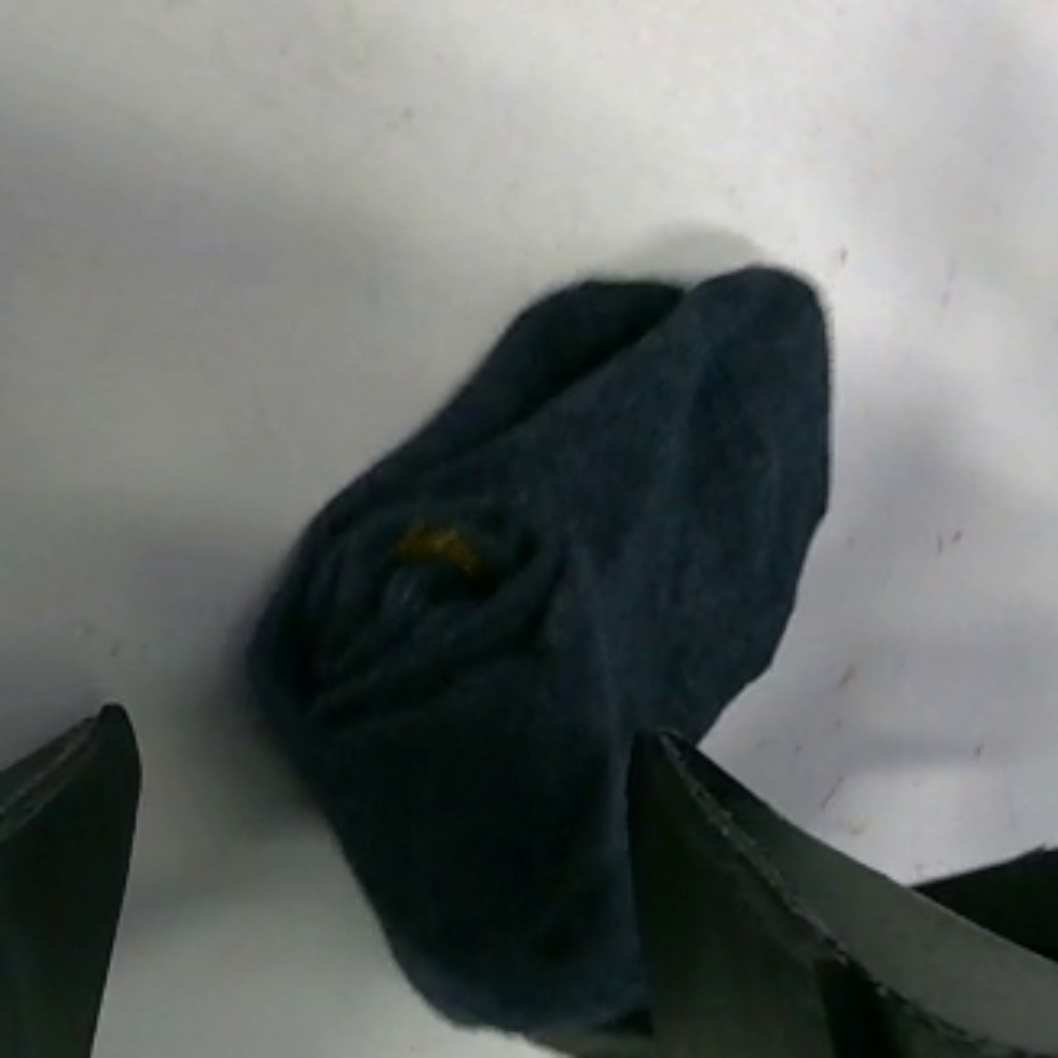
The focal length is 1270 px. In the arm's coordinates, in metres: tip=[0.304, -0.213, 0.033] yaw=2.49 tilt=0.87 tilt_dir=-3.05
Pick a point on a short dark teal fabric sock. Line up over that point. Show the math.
Short dark teal fabric sock: at (558, 577)
Spot straight below the gripper: (345, 732)
Offset right in the picture: about 0.027 m
Offset up in the picture: about 0.016 m
Picture right, in the arm's axes = (cos(yaw), sin(yaw)) = (cos(2.49), sin(2.49)) = (-0.795, 0.606)
Picture up, in the arm's axes = (-sin(yaw), cos(yaw)) = (-0.606, -0.795)
Move = offset right * picture right + offset up * picture up = 0.027 * (-0.795, 0.606) + 0.016 * (-0.606, -0.795) = (-0.031, 0.004) m
Goal = tip + move = (0.304, -0.213) + (-0.031, 0.004) = (0.273, -0.209) m
Length of the move = sqrt((-0.031)^2 + 0.004^2) = 0.031 m
Lined up before moving (within 0.02 m)? 0.031 >= 0.02, so no
